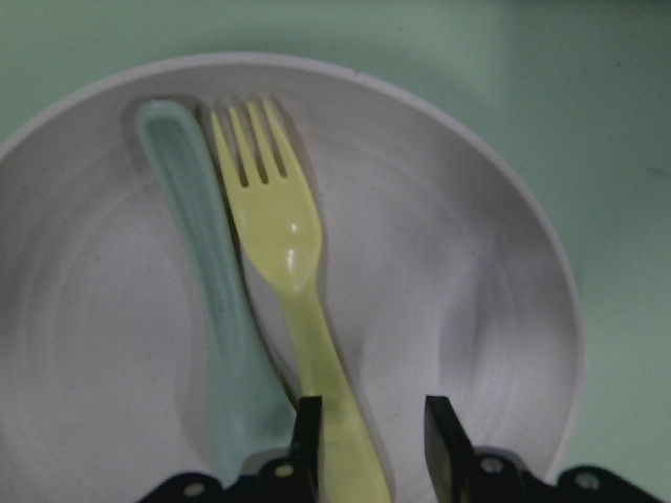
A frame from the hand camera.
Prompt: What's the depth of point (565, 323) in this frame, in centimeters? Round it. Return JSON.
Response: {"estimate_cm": 16}

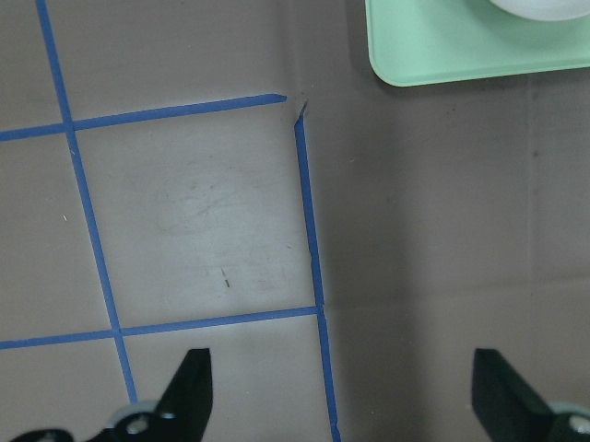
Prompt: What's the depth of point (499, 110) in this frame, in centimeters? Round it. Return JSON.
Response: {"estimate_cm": 45}

